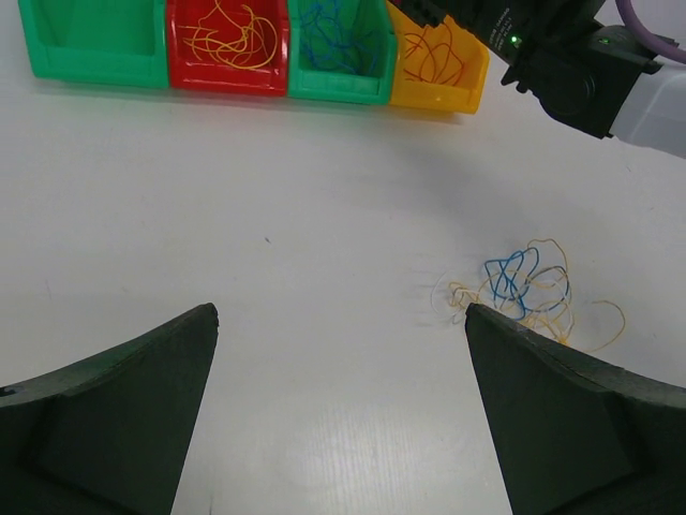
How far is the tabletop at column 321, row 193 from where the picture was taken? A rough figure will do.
From the viewpoint of this photo, the tabletop at column 321, row 193 is 44 cm away.

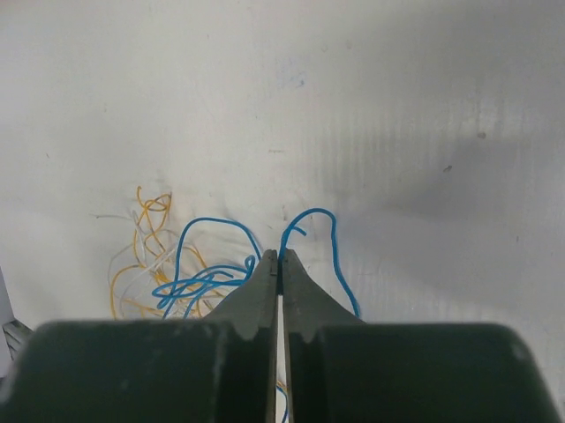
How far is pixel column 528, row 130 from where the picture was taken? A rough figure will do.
From the viewpoint of this photo, pixel column 528, row 130 is 12 cm away.

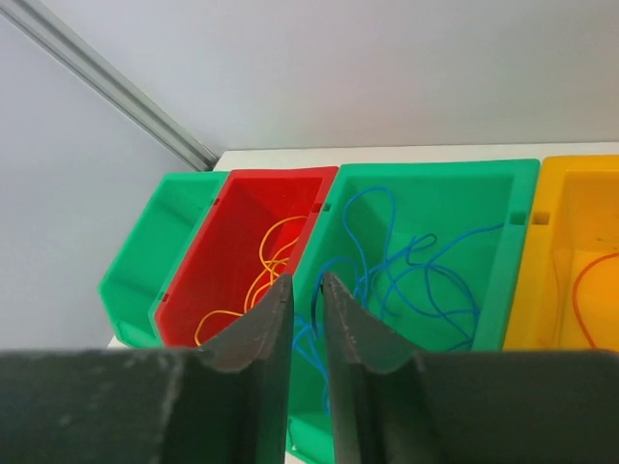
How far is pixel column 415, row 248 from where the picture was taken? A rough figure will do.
From the viewpoint of this photo, pixel column 415, row 248 is 26 cm away.

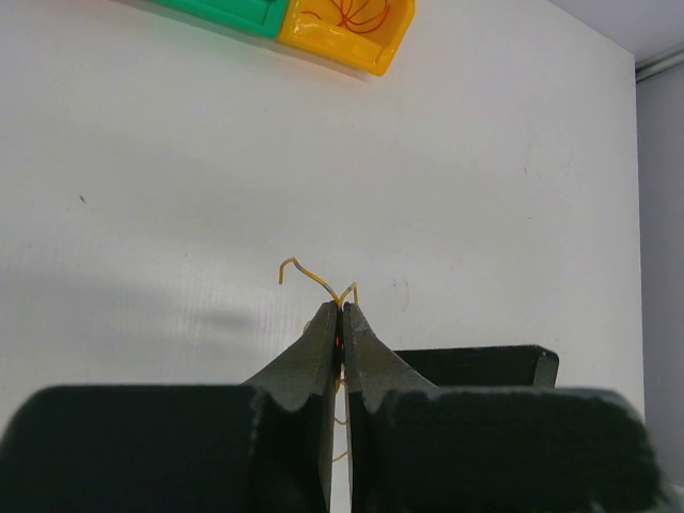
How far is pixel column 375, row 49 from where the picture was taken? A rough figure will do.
From the viewpoint of this photo, pixel column 375, row 49 is 42 cm away.

